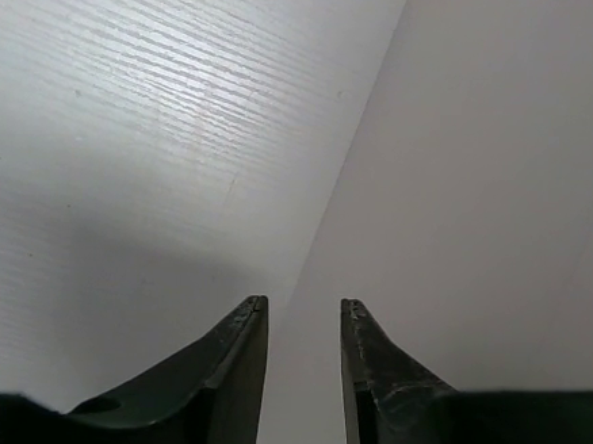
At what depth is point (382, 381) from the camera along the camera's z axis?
0.085m

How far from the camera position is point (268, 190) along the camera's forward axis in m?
0.247

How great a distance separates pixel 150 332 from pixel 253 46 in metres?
0.135

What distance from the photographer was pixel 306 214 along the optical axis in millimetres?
254

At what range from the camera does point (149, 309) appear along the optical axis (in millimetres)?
241

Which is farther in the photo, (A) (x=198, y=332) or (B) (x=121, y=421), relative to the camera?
(A) (x=198, y=332)

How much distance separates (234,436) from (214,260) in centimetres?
15.2

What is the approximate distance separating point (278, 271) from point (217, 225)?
0.037 metres

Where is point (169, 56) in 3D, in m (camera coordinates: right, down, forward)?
(-0.052, -0.068, 0.226)

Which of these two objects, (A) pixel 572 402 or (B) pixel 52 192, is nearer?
(A) pixel 572 402

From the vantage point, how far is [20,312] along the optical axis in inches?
8.90

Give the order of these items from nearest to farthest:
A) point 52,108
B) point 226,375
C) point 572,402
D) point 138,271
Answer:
point 572,402
point 226,375
point 52,108
point 138,271

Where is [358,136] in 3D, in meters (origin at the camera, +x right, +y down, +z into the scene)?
(0.029, -0.040, 0.249)

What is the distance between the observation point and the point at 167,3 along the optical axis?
22.2cm

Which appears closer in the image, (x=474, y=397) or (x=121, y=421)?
(x=474, y=397)

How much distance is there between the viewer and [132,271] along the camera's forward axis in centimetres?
23.6

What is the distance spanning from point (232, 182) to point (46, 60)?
0.284 feet

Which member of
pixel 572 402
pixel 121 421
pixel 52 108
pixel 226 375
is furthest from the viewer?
pixel 52 108

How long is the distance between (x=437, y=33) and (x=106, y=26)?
0.130 metres

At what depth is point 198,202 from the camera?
239 mm

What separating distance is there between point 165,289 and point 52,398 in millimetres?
69

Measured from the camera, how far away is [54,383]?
23.5 centimetres

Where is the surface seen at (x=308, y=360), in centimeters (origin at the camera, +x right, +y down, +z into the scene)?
(0.5, 5.7, 21.5)
